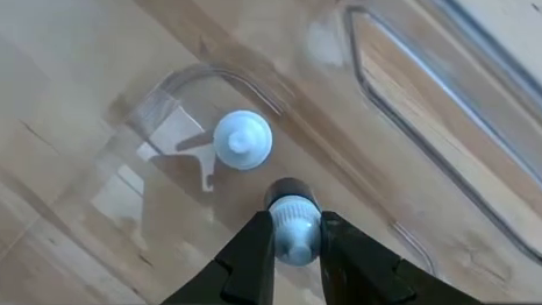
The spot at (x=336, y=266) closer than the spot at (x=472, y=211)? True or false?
true
